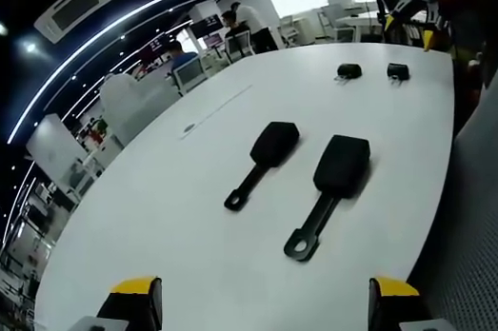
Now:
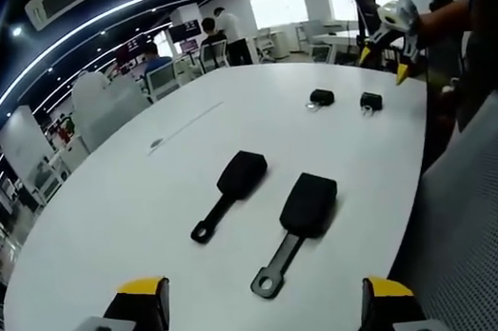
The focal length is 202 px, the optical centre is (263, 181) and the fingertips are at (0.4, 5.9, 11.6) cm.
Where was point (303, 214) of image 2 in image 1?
[336, 175]
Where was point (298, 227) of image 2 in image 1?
[332, 188]
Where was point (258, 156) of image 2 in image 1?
[289, 125]
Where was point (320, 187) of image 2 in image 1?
[352, 148]
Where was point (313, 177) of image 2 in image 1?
[345, 138]
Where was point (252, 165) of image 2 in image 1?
[284, 133]
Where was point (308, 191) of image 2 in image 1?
[340, 152]
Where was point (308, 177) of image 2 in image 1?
[340, 138]
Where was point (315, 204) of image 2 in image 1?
[348, 165]
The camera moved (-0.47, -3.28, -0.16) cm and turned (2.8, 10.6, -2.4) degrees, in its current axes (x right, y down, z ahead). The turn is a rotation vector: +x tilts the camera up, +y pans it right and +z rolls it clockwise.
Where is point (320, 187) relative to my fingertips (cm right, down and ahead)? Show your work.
Same point in image 1: (352, 148)
Lens distortion: too large to triangulate
Estimated depth ≈ 23.4 cm
Right of the camera ≈ 6.8 cm
Down from the camera ≈ 0.7 cm
Offset = (right, down, depth) - fingertips = (6.8, 0.7, 23.4) - (0.4, 5.9, 11.6) = (6.4, -5.2, 11.8) cm
Between the fingers? no
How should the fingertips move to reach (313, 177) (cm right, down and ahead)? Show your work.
Same point in image 1: (345, 138)
Lens distortion: too large to triangulate
Estimated depth ≈ 24.7 cm
Right of the camera ≈ 6.3 cm
Down from the camera ≈ -0.6 cm
Offset = (right, down, depth) - fingertips = (6.3, -0.6, 24.7) - (0.4, 5.9, 11.6) = (5.9, -6.5, 13.1) cm
Between the fingers? no
